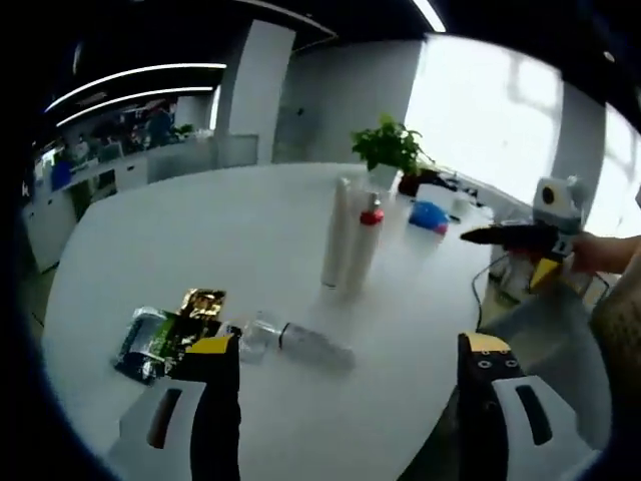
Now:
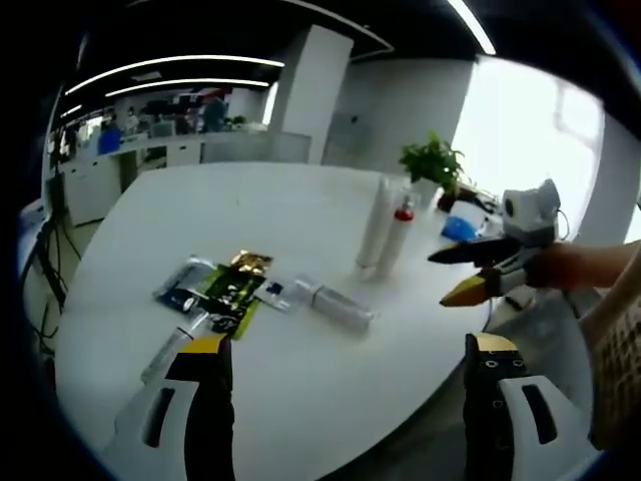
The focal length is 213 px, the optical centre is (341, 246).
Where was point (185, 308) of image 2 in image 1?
[145, 376]
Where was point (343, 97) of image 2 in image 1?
[288, 91]
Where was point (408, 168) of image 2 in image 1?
[363, 156]
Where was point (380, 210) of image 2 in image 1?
[342, 216]
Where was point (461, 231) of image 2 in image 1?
[431, 217]
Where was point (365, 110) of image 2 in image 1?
[311, 101]
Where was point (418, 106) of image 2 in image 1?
[366, 91]
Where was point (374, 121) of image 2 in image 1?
[321, 112]
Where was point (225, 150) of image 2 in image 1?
[170, 165]
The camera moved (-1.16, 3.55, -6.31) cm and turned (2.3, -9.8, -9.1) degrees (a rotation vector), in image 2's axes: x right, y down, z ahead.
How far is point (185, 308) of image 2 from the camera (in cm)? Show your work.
Same point in image 1: (145, 376)
Lens distortion: too large to triangulate
Depth by eye ≈ 22.0 cm
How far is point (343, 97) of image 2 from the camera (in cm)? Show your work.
Same point in image 1: (288, 91)
Lens distortion: too large to triangulate
Depth by eye ≈ 297.6 cm
